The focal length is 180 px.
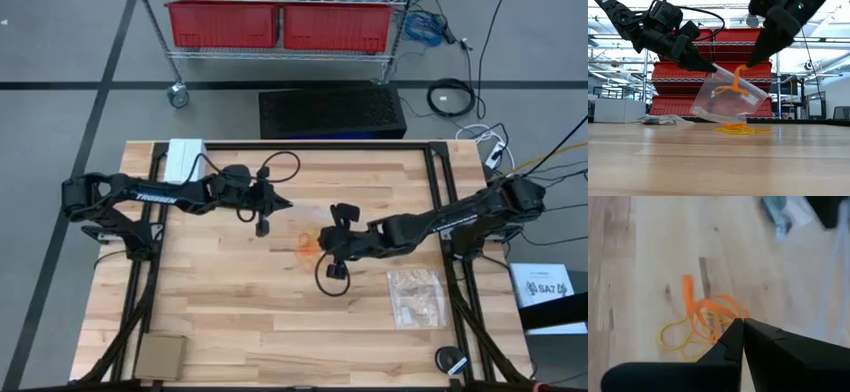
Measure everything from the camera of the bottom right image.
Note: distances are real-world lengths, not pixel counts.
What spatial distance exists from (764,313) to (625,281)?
200 mm

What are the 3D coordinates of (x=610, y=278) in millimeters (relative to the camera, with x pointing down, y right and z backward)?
(-21, -143, -237)

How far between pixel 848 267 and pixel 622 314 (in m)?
0.408

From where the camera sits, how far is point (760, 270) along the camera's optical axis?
0.294 m

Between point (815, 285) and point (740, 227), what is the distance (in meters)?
0.172

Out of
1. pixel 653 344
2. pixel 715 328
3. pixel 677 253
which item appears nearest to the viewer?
pixel 653 344

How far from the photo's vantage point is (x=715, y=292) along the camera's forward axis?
0.261 meters

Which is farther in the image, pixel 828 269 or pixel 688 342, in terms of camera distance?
pixel 828 269

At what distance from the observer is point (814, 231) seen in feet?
1.191

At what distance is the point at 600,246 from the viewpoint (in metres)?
0.253

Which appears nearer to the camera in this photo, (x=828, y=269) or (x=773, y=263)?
(x=773, y=263)

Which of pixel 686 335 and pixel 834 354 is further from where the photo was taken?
pixel 686 335

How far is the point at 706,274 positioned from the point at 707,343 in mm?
102

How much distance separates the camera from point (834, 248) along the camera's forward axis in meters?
0.356

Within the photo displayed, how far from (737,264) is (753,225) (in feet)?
0.330

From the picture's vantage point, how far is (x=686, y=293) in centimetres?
25.1

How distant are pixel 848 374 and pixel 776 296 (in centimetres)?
25.3

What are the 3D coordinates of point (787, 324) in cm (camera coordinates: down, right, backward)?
(4.7, 10.6, -26.5)

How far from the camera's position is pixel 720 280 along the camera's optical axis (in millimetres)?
270

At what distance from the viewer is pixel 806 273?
0.313m

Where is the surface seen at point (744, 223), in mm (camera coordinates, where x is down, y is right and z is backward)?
(-132, 48, -329)

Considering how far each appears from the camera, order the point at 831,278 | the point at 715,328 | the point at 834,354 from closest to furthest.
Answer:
the point at 834,354
the point at 715,328
the point at 831,278

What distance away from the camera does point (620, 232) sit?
0.878ft
